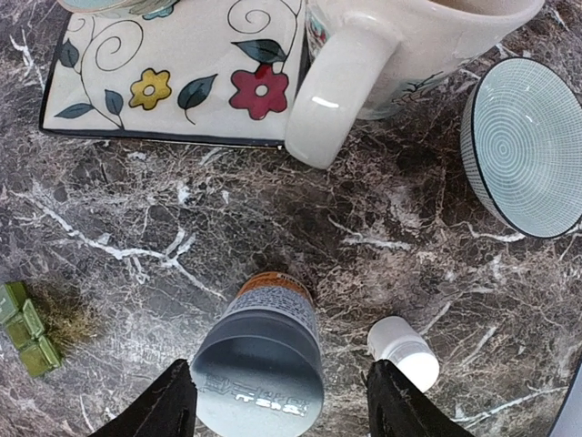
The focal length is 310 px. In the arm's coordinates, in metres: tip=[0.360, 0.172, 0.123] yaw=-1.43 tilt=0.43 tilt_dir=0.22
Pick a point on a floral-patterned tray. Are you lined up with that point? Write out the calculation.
Floral-patterned tray: pixel (203, 72)
Where the gripper would land: (283, 372)
Error right in the picture ≈ -0.058 m
Error up in the picture ≈ 0.151 m
Picture right, in the arm's axes = (cos(yaw), sin(yaw)) = (cos(-1.43), sin(-1.43)) = (0.140, -0.990)
Picture up, in the arm's axes = (-sin(yaw), cos(yaw)) = (0.990, 0.140)
Move = error right * picture right + error up * picture up = -0.058 * (0.140, -0.990) + 0.151 * (0.990, 0.140) = (0.141, 0.079) m
Goal = tip + move = (0.360, 0.172) + (0.141, 0.079) = (0.501, 0.251) m
Distance to move = sqrt(0.141^2 + 0.079^2) = 0.162 m
Lined up (within 0.02 m)? 0.162 >= 0.02, so no
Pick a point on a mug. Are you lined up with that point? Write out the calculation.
Mug: pixel (383, 52)
Where the gripper would land: (283, 372)
Error right in the picture ≈ 0.029 m
Error up in the picture ≈ 0.100 m
Picture right, in the arm's axes = (cos(yaw), sin(yaw)) = (cos(-1.43), sin(-1.43)) = (0.140, -0.990)
Picture up, in the arm's axes = (-sin(yaw), cos(yaw)) = (0.990, 0.140)
Move = error right * picture right + error up * picture up = 0.029 * (0.140, -0.990) + 0.100 * (0.990, 0.140) = (0.103, -0.015) m
Goal = tip + move = (0.360, 0.172) + (0.103, -0.015) = (0.463, 0.157) m
Distance to move = sqrt(0.103^2 + (-0.015)^2) = 0.104 m
Lined up (within 0.02 m)? 0.104 >= 0.02, so no
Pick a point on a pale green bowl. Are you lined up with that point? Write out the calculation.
Pale green bowl: pixel (522, 117)
Where the gripper would land: (283, 372)
Error right in the picture ≈ 0.163 m
Error up in the picture ≈ 0.120 m
Picture right, in the arm's axes = (cos(yaw), sin(yaw)) = (cos(-1.43), sin(-1.43)) = (0.140, -0.990)
Picture up, in the arm's axes = (-sin(yaw), cos(yaw)) = (0.990, 0.140)
Move = error right * picture right + error up * picture up = 0.163 * (0.140, -0.990) + 0.120 * (0.990, 0.140) = (0.142, -0.145) m
Goal = tip + move = (0.360, 0.172) + (0.142, -0.145) = (0.502, 0.027) m
Distance to move = sqrt(0.142^2 + (-0.145)^2) = 0.203 m
Lined up (within 0.02 m)? 0.203 >= 0.02, so no
